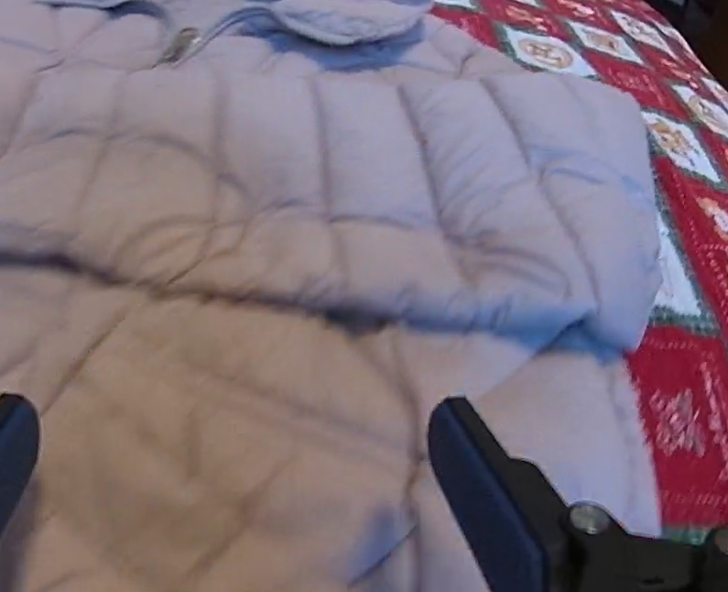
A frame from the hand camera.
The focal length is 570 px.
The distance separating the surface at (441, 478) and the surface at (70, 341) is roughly 10 centimetres.
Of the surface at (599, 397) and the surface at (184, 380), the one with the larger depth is the surface at (599, 397).
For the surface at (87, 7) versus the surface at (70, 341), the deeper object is the surface at (87, 7).
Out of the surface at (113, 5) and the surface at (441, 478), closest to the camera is the surface at (441, 478).
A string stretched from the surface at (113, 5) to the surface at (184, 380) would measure 28 centimetres.
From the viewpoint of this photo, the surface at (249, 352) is 15 centimetres away.
